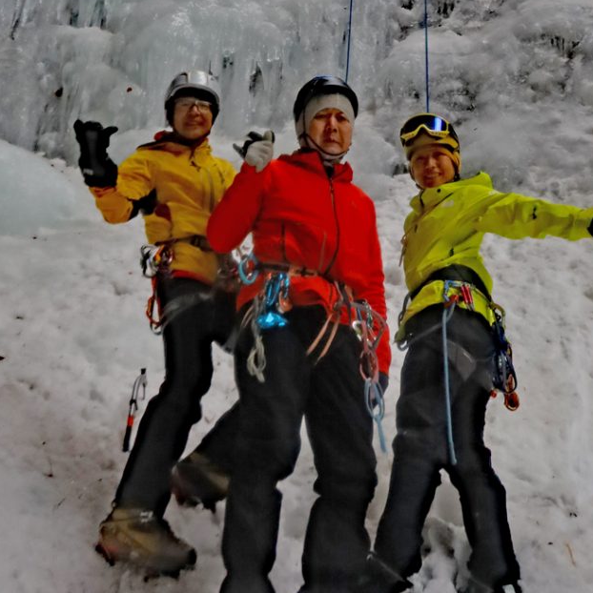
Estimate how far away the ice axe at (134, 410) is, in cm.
274.6
